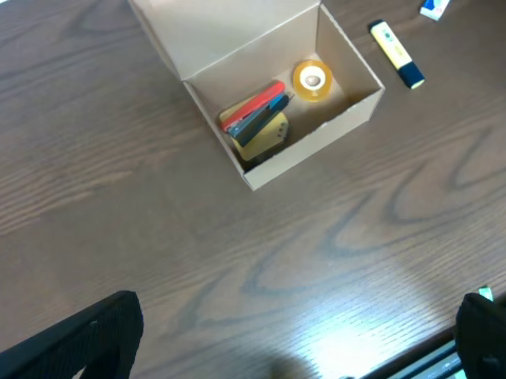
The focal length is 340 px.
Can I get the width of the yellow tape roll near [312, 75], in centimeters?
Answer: About 5.4 cm
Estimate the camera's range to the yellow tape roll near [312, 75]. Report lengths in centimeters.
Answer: About 48.6 cm
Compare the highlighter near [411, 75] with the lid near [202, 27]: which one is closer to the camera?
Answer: The lid
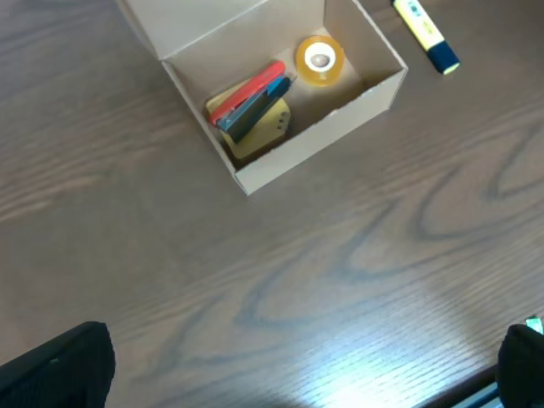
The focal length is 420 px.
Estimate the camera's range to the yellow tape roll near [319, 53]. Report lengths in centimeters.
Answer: About 48.6 cm
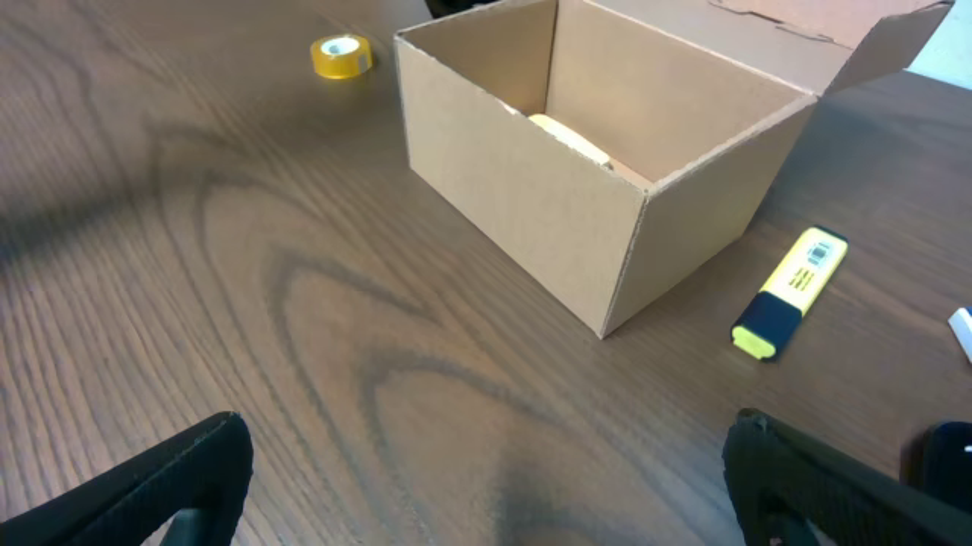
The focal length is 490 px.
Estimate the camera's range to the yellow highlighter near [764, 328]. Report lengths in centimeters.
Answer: About 25.3 cm
